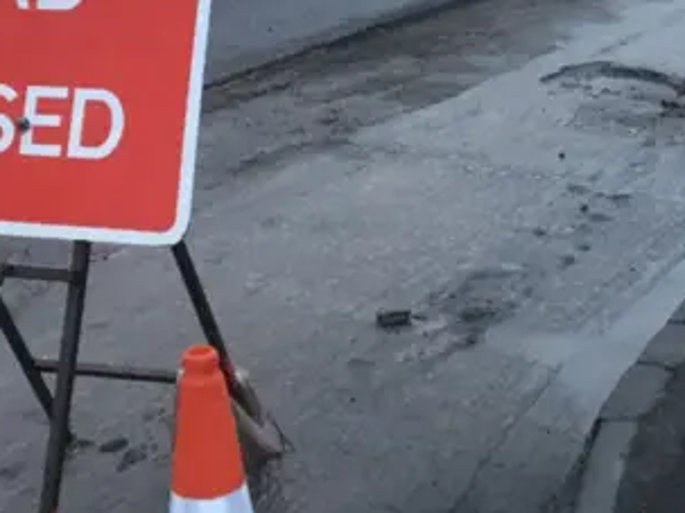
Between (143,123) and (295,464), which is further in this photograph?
(295,464)

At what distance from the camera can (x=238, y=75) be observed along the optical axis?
11209 millimetres

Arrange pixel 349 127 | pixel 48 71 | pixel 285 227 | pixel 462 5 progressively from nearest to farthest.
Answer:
pixel 48 71 < pixel 285 227 < pixel 349 127 < pixel 462 5

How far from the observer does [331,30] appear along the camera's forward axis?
504 inches

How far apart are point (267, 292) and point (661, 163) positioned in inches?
122

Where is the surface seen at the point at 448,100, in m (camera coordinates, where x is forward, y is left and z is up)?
(10.41, -0.78, 1.15)

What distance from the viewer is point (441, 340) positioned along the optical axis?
6157 mm

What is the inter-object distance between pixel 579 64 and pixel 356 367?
6072mm

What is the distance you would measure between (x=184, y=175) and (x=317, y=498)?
1.82 m

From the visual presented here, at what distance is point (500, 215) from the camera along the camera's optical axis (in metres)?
7.76

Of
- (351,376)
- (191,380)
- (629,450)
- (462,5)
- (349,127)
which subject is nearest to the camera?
(191,380)

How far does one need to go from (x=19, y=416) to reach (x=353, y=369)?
4.32 ft

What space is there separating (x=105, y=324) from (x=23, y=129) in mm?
3032

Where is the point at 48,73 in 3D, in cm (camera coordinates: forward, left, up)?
(352, 71, 44)

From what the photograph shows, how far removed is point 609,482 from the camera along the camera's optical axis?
458cm

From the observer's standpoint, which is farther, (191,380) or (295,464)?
(295,464)

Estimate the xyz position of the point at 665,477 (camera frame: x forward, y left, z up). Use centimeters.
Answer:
(463, -107, -73)

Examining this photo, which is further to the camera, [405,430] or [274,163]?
[274,163]

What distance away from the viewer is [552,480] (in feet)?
16.1

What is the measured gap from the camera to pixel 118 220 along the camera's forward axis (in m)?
3.39

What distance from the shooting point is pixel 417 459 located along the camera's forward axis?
511 cm

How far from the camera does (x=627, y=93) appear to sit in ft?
34.1

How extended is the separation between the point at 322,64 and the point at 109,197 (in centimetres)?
850
